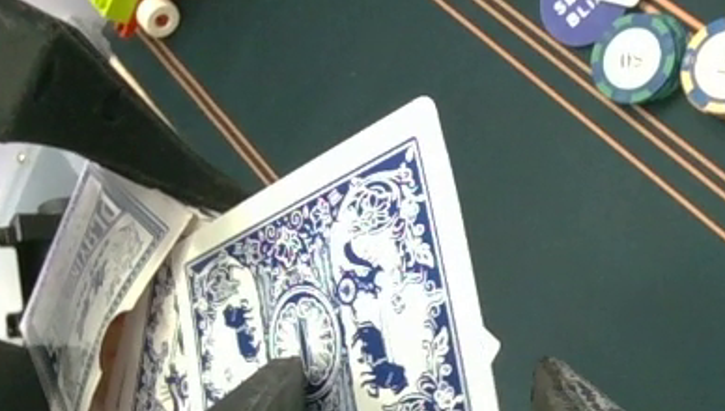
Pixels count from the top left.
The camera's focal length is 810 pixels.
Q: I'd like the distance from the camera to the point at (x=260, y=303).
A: 16.3 centimetres
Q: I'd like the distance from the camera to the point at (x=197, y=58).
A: 59.1 centimetres
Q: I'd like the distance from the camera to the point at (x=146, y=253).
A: 18.4 centimetres
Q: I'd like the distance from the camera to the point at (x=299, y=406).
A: 13.8 centimetres
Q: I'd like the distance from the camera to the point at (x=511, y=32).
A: 42.0 centimetres
